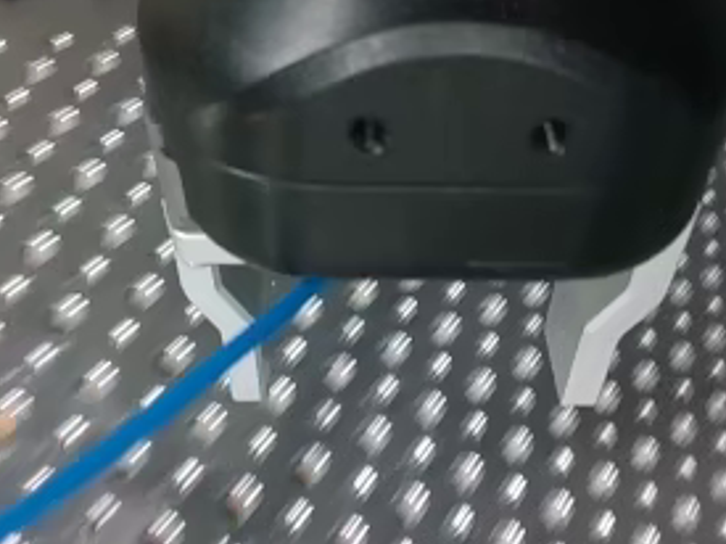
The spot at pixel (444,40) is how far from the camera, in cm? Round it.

7 cm

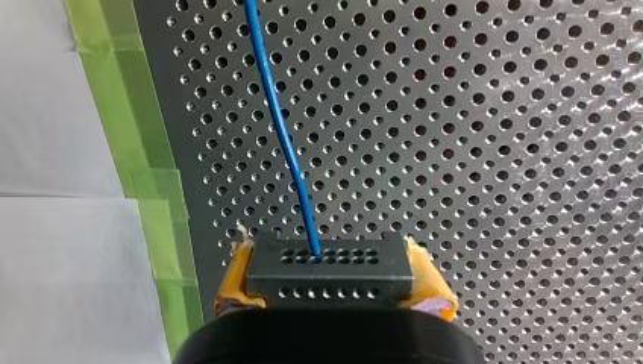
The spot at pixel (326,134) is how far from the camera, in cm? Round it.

34 cm

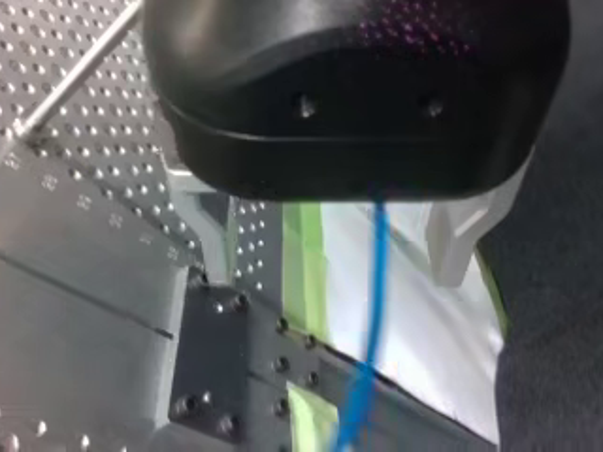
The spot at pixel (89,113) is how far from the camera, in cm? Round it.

34 cm

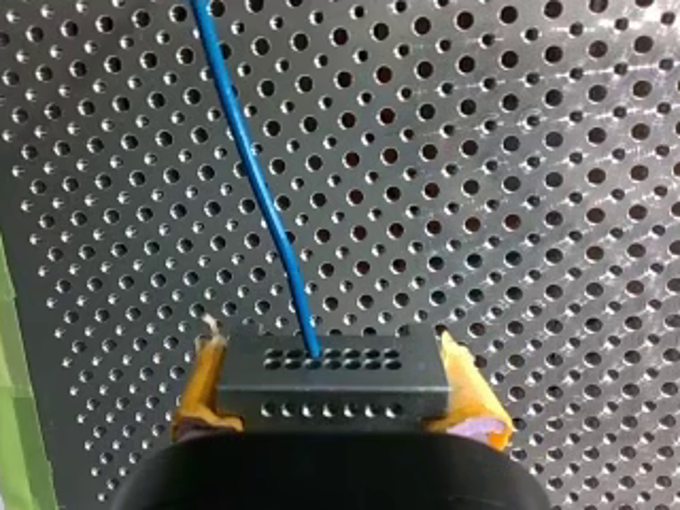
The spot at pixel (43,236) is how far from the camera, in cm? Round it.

37 cm

